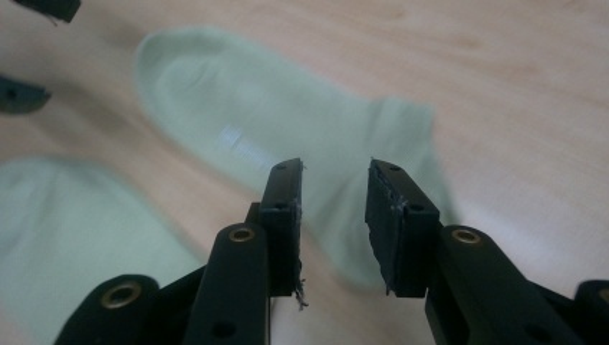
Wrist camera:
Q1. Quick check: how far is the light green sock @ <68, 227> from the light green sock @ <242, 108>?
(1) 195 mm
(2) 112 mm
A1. 2

